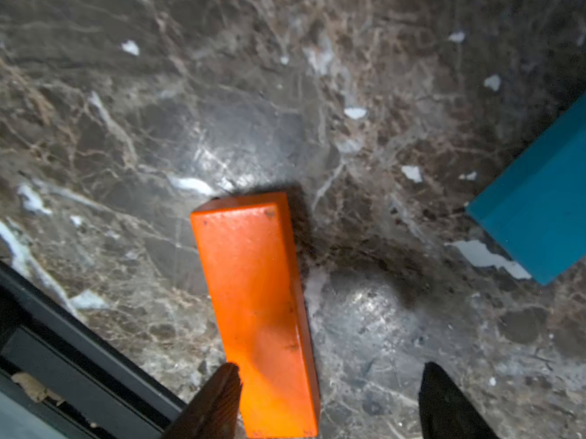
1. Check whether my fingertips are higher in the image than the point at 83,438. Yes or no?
yes
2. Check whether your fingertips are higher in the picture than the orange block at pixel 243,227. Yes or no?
no
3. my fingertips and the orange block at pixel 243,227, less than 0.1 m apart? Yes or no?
yes
